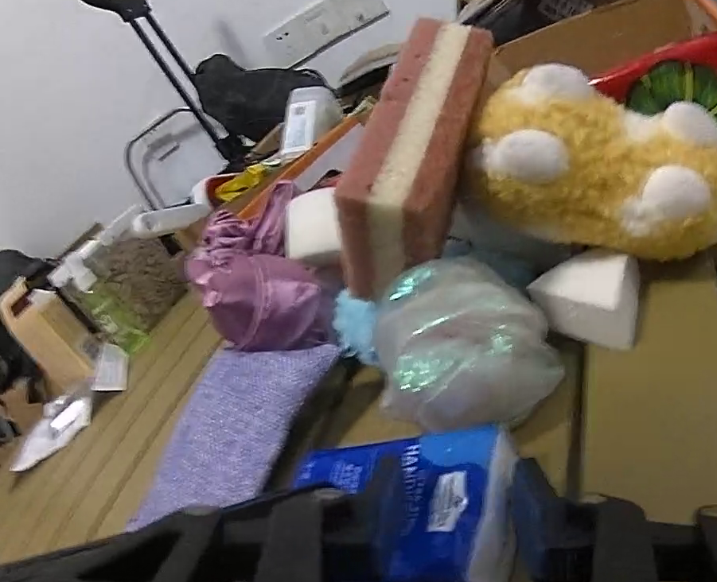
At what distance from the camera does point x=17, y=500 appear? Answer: Around 47.3 centimetres.
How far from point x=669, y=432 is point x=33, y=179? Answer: It's about 176.4 centimetres.
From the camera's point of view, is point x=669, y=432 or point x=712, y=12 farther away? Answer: Point x=712, y=12 is farther.
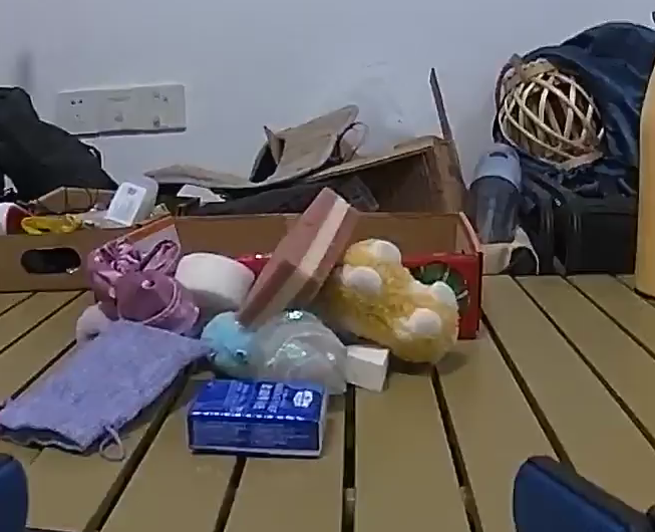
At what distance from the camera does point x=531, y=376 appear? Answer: Around 50.7 centimetres.
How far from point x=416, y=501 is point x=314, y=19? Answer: It's about 111.8 centimetres.
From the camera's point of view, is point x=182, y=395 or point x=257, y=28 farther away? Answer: Point x=257, y=28 is farther.
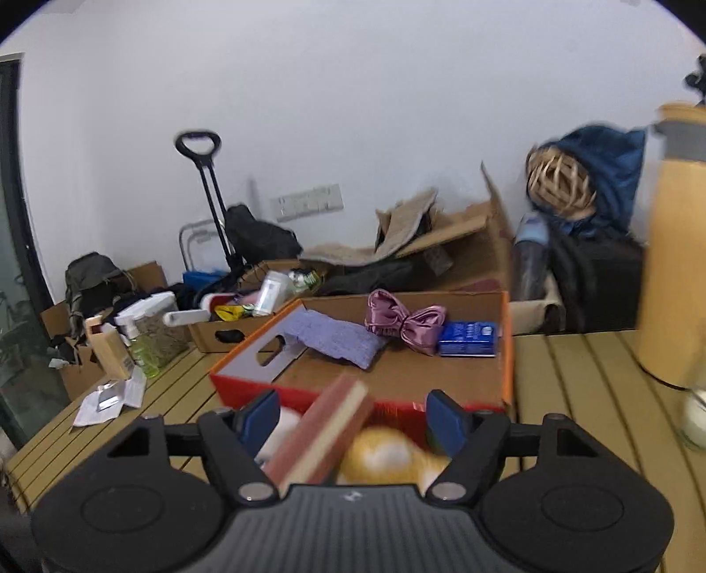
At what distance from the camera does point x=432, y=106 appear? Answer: Around 78.0 centimetres.
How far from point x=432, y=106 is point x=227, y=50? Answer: It's about 79.5 centimetres.
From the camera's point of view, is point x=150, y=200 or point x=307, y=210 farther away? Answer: Point x=150, y=200 is farther.
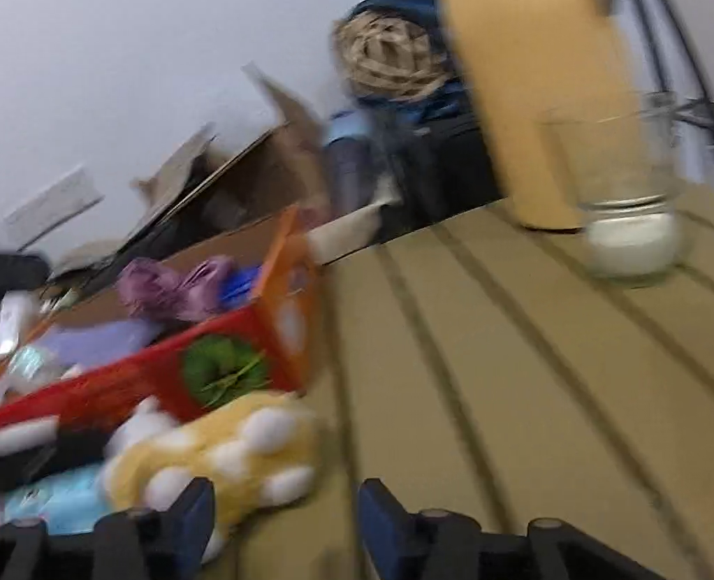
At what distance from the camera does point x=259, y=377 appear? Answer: Around 29.9 centimetres.
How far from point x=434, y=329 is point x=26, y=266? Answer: It's about 86.6 centimetres.
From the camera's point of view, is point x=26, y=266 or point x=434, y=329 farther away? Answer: Point x=26, y=266 is farther.
